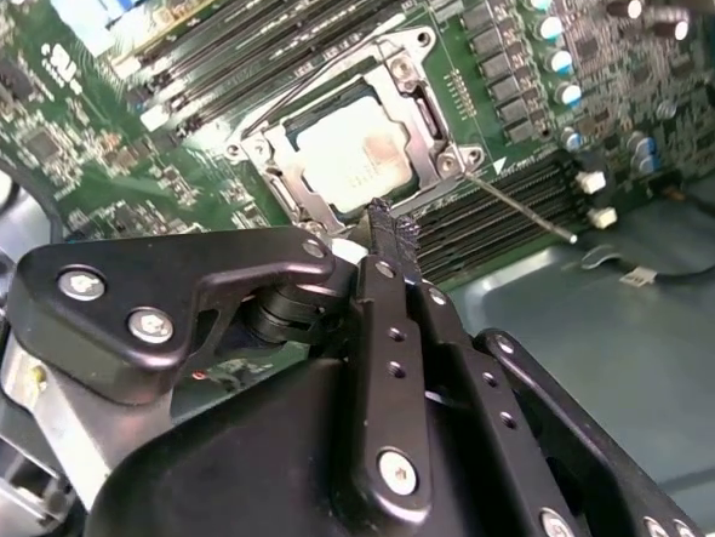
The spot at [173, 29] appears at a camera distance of 7.4 inches.
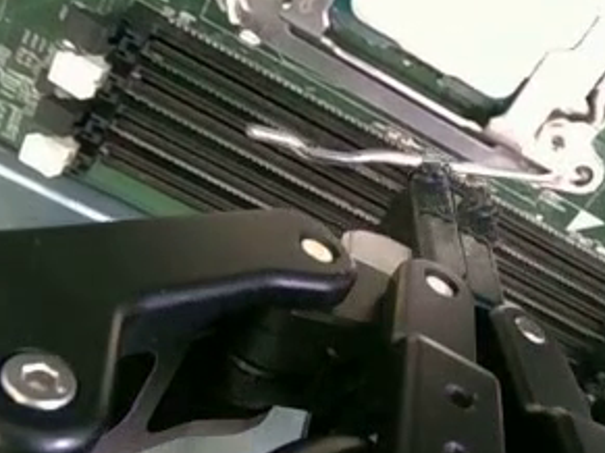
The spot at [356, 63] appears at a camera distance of 6.9 inches.
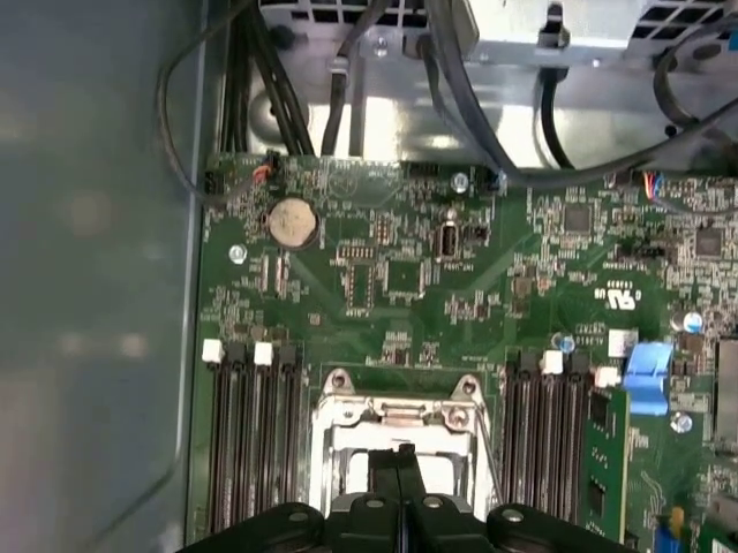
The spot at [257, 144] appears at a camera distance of 8.5 inches.
